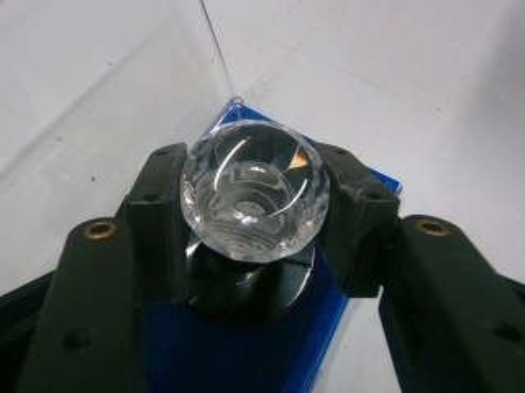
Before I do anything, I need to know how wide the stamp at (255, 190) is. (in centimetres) approx. 3.5 centimetres
